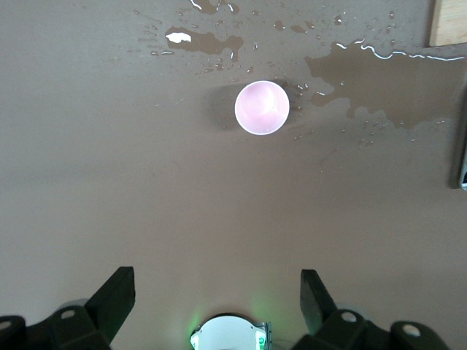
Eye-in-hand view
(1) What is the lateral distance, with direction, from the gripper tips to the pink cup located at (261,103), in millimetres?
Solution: For the pink cup located at (261,103): 52 millimetres right.
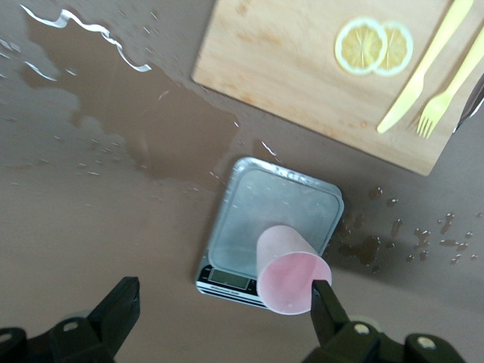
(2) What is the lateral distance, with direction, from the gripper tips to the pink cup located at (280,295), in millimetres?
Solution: For the pink cup located at (280,295): 46 millimetres right.
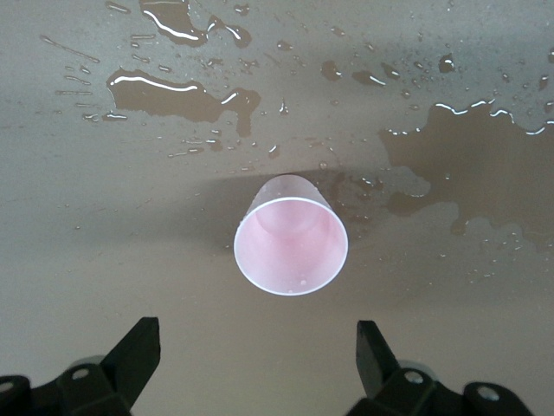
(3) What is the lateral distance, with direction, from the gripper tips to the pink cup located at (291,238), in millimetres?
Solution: For the pink cup located at (291,238): 21 millimetres right.
